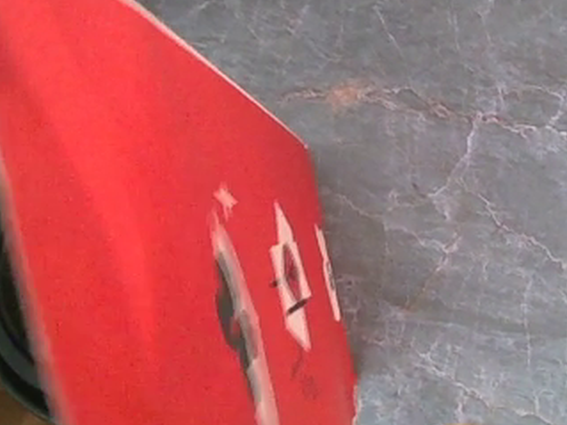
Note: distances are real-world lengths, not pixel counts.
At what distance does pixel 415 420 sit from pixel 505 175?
0.377ft

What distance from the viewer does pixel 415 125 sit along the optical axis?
312mm

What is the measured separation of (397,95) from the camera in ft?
1.033

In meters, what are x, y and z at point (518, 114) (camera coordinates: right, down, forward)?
(0.106, -0.044, 0.305)

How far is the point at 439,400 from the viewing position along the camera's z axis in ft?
0.981

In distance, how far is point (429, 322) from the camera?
11.92 inches

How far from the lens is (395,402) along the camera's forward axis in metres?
0.302

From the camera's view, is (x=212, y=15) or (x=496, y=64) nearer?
(x=496, y=64)

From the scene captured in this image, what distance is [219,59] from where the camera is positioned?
33.0 cm

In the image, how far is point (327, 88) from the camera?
320 mm

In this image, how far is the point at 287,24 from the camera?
0.327 meters

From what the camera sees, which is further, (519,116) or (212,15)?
(212,15)

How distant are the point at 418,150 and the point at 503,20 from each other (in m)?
0.072

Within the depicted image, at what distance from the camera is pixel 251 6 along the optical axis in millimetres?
330

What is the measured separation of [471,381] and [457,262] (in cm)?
5.2

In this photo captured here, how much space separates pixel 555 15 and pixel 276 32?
12.9cm

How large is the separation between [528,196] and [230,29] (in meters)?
0.159

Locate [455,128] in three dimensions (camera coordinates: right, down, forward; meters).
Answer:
(0.078, -0.038, 0.309)

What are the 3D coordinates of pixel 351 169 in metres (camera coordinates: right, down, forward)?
(0.031, -0.020, 0.315)

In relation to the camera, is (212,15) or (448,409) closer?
(448,409)

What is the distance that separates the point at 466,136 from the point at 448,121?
0.034 feet
